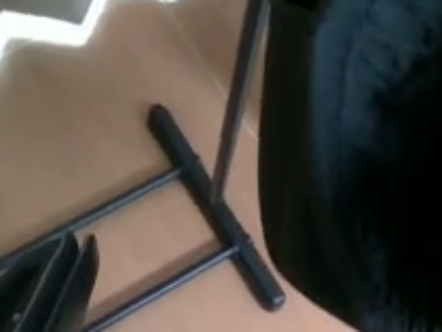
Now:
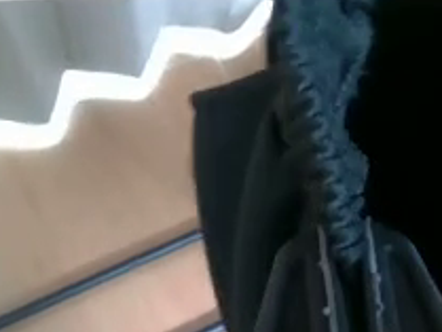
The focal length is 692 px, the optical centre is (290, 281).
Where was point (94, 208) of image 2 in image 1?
[41, 160]
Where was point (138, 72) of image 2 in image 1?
[79, 18]
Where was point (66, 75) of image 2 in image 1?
[1, 16]
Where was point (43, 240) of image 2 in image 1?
out of view
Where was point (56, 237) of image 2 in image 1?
[4, 194]
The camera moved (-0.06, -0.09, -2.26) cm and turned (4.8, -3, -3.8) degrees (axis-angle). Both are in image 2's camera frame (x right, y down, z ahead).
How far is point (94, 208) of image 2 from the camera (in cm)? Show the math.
Same point in image 1: (41, 160)
Lens distortion: small
With the camera's turn undone = (41, 160) rotated by (-4.8, 3, 3.8) degrees = (90, 206)
Shift in x = 90 - 94 = -4 px, too small to triangulate
Depth by eye: about 127.4 cm
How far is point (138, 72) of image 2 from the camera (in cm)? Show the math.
Same point in image 1: (79, 18)
Lens distortion: small
With the camera's turn undone = (79, 18) rotated by (-4.8, 3, 3.8) degrees = (138, 74)
Shift in y = 74 - 72 = 2 px, too small to triangulate
Depth by eye: about 125.5 cm
